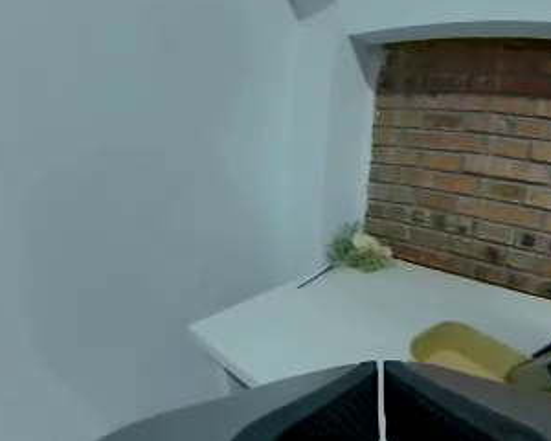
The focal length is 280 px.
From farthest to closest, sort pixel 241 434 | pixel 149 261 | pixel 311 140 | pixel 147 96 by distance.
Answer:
pixel 311 140 > pixel 149 261 > pixel 147 96 > pixel 241 434

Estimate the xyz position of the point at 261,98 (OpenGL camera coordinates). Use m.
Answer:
(-0.046, 0.308, -0.701)

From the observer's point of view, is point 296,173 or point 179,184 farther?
point 296,173

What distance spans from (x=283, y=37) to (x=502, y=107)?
0.608 meters

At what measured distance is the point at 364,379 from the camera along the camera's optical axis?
8.7 centimetres

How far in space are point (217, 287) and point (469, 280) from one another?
2.213 ft

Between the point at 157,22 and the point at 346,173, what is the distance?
585 mm

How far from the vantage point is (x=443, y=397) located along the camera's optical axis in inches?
2.46

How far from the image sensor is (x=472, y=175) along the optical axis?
59.4 cm

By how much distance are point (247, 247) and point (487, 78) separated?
0.781m

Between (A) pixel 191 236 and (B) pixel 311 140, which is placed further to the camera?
(B) pixel 311 140

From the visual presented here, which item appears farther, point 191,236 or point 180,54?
point 191,236

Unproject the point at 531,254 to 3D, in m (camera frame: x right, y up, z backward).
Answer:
(0.630, -0.086, -0.494)

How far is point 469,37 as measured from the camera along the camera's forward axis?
0.543m

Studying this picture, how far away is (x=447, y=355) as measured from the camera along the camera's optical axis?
0.255 metres

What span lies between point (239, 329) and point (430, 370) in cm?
46.2

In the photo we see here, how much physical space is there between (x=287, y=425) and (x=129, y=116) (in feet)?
1.943

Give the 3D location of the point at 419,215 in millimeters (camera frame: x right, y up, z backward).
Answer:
(410, 16, -724)

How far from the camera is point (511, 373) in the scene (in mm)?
191

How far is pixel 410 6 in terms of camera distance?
52.4cm

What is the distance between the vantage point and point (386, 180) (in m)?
0.793

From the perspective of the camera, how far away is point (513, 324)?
1.343 ft

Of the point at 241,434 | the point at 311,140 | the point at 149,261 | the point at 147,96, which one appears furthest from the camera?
the point at 311,140
